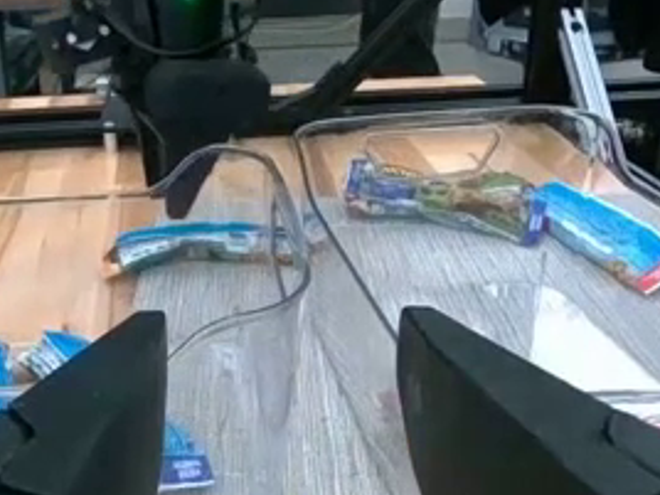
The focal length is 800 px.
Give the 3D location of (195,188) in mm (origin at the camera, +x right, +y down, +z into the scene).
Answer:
(-82, -36, 478)

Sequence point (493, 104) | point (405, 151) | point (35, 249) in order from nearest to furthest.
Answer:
point (35, 249), point (405, 151), point (493, 104)

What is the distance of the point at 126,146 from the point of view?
72.3cm

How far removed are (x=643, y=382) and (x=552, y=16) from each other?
44.3cm

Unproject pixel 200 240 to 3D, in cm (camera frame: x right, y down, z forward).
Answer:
(-8.6, -0.5, 52.3)

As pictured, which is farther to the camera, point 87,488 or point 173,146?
point 173,146

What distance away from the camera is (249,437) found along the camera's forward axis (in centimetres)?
37.1

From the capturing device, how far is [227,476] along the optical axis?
1.135 feet

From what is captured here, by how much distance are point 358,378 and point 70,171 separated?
0.37 meters

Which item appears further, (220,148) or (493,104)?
(493,104)

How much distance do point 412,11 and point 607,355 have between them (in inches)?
16.75

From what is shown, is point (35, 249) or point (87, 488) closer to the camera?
point (87, 488)

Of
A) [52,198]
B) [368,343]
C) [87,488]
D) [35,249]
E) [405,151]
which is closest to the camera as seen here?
[87,488]

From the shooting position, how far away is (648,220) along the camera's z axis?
2.002 feet

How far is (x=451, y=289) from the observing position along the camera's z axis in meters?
0.50

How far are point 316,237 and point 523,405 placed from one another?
1.590ft

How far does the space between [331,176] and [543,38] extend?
0.26m

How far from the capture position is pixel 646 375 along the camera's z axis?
431mm

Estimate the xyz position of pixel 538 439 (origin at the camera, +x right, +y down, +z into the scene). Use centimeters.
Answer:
(1.8, 1.7, 7.3)

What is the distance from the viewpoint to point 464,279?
51.5 cm

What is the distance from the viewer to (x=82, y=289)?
48.5 cm

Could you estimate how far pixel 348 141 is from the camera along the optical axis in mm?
746

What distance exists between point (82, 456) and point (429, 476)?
0.153 feet
